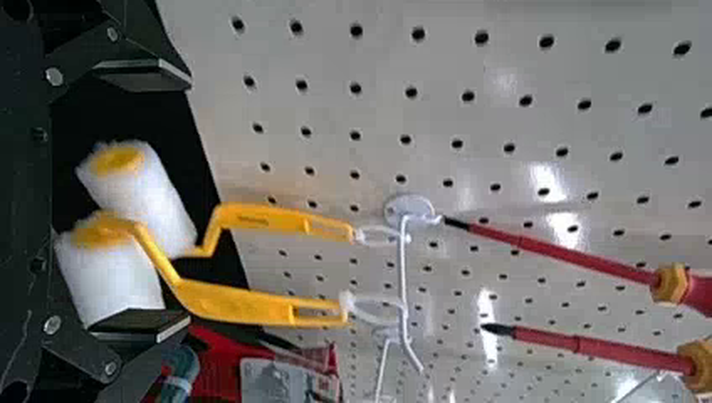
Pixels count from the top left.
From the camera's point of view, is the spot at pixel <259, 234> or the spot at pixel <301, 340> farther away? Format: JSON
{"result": "spot at pixel <301, 340>"}
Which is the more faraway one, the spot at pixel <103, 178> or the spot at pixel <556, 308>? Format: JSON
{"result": "spot at pixel <556, 308>"}
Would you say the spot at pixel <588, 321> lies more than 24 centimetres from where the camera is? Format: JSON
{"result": true}
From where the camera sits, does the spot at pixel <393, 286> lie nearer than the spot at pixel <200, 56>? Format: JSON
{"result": false}
